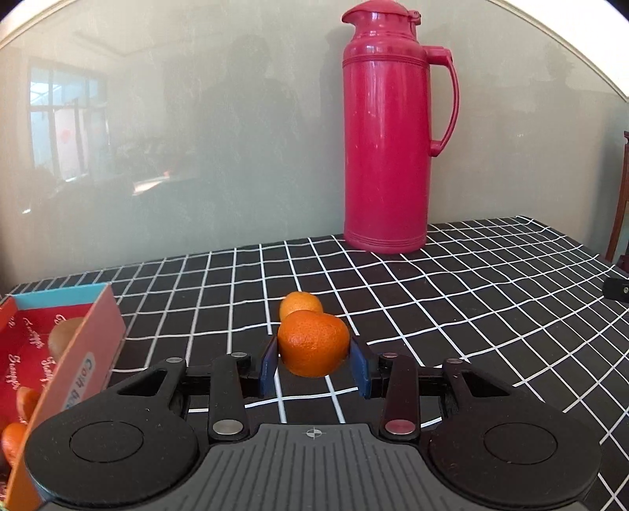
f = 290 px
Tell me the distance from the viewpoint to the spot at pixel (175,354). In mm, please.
234
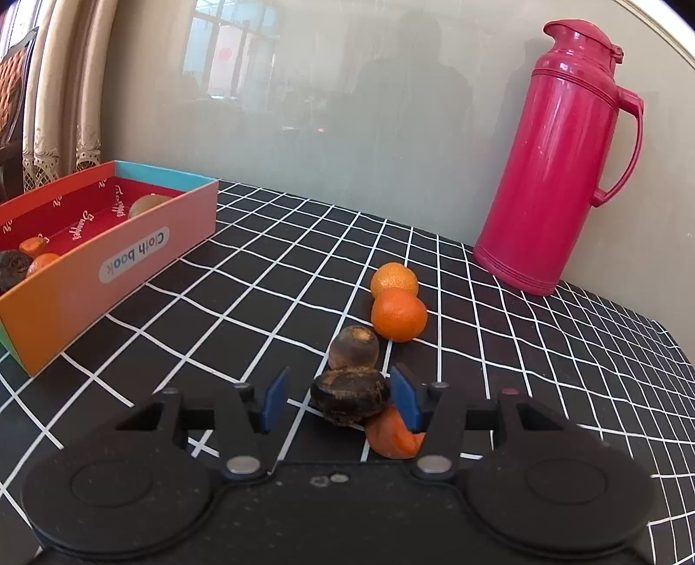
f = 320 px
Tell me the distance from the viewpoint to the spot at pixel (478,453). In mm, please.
153
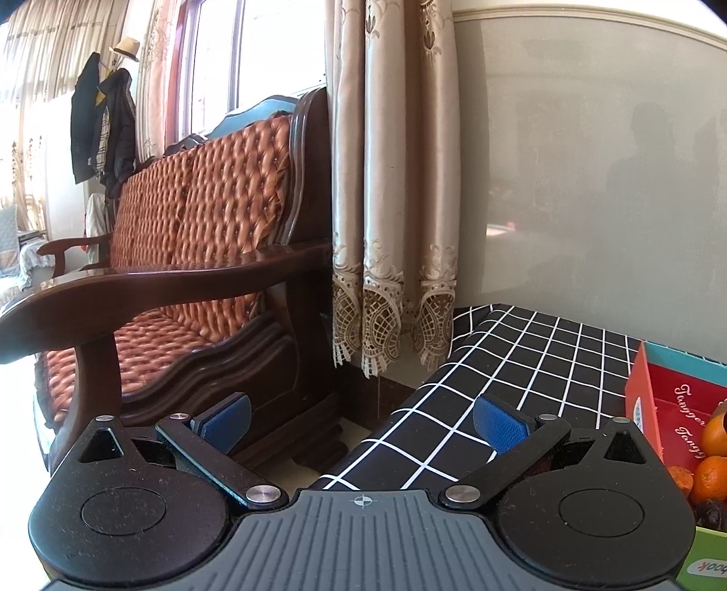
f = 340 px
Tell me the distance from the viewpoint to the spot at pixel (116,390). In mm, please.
349
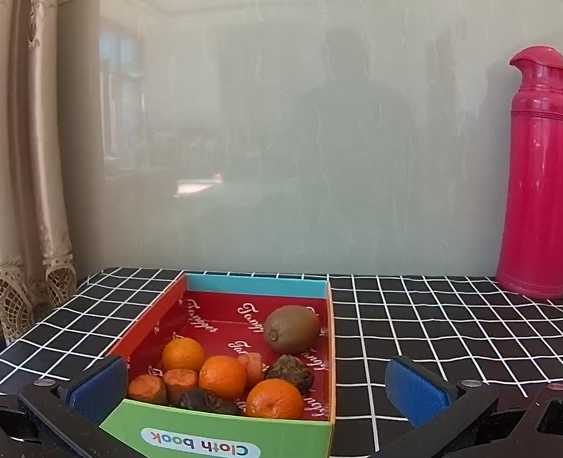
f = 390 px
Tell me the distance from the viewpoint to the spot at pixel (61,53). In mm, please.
612
